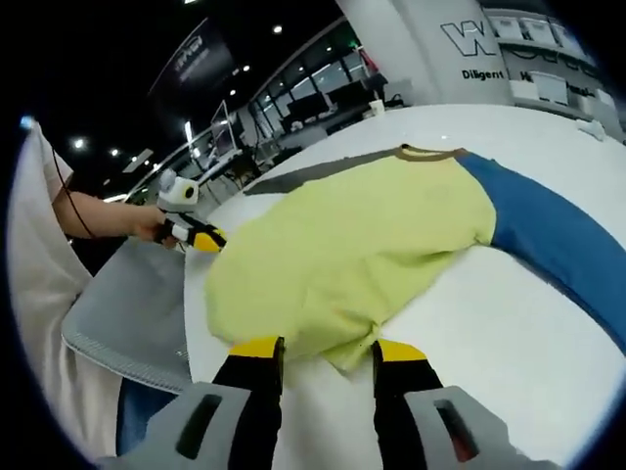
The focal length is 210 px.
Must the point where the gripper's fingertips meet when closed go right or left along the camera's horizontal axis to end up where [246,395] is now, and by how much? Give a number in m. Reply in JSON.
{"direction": "left", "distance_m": 0.038}

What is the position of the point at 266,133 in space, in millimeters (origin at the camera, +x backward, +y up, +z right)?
(-5824, 3630, -1862)

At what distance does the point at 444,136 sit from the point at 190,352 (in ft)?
1.911

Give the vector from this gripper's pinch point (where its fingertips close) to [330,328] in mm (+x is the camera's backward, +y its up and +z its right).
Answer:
(-2, 1, -7)

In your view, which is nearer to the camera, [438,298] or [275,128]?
[438,298]

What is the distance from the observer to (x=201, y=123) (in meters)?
4.137

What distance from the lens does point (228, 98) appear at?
4206 millimetres

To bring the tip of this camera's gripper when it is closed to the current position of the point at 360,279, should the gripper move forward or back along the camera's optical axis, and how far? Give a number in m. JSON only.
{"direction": "forward", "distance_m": 0.032}

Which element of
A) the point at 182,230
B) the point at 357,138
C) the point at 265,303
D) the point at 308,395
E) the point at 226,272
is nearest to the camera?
the point at 308,395

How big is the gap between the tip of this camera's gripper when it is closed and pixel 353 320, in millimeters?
11

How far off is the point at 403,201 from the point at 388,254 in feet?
0.303

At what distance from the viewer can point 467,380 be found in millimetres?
77

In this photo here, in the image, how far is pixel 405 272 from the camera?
0.151 m

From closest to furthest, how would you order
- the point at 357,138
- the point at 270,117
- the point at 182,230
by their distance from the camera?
the point at 182,230 → the point at 357,138 → the point at 270,117

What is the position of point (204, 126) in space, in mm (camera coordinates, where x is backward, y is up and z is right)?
(-4249, 3226, -3229)

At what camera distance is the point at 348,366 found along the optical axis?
115mm

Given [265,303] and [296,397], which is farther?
[265,303]

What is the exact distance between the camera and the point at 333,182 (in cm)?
35.0

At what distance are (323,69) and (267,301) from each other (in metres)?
4.707

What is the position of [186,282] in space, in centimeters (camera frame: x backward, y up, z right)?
(-32.5, -6.9, -26.0)

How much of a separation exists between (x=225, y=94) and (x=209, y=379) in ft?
20.357

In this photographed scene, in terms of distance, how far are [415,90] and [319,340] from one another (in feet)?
8.949

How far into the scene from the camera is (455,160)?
0.808 feet

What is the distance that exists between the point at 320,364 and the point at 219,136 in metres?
1.038

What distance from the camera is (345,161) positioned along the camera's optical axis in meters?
0.445

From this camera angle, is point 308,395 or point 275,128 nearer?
point 308,395

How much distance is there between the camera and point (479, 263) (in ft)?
0.422
